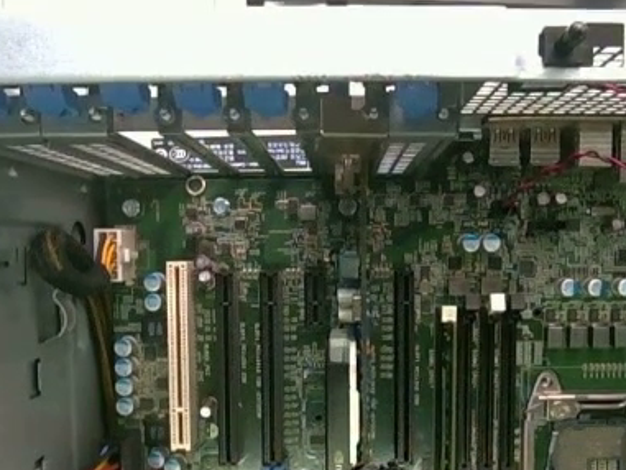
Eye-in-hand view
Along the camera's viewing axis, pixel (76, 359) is 28 cm out.
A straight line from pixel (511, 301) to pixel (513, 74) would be 15 cm long.
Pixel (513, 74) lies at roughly 15 cm from the camera.
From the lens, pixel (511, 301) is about 28 cm away.
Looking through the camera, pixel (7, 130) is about 20 cm away.
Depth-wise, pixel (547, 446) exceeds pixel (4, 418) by 7 cm.
